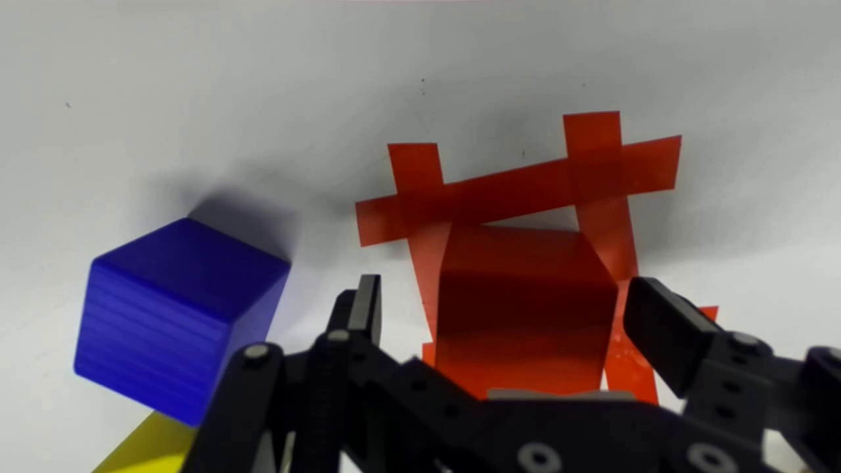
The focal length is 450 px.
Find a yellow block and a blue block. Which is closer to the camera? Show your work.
Yellow block: pixel (153, 449), depth ~ 17.7 cm
Blue block: pixel (185, 288), depth ~ 15.0 cm
Comparison: 15.0 < 17.7
Closer to the camera: blue block
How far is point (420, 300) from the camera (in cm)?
18.7
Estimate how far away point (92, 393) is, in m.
0.231
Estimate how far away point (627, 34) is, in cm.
14.7
